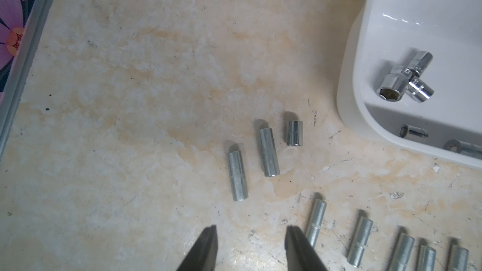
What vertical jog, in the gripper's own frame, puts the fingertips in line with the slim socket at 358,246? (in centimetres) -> It's 10.3 centimetres down.
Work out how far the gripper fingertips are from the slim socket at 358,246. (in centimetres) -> 15.9 centimetres in a straight line.
